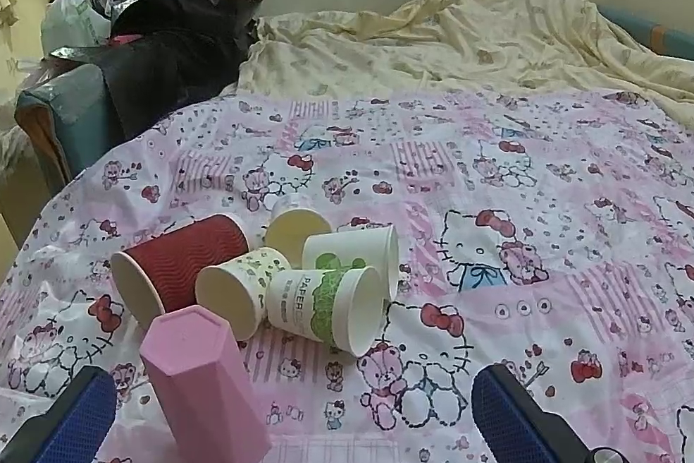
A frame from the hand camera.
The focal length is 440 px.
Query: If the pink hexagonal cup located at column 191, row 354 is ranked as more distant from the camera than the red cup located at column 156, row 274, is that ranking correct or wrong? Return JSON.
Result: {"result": "wrong"}
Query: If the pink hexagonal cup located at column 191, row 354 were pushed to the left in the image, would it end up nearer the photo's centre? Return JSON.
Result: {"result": "no"}
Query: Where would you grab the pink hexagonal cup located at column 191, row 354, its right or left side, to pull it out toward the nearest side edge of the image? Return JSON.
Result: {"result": "left"}
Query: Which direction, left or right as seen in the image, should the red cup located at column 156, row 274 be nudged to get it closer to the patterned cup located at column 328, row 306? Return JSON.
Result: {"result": "right"}
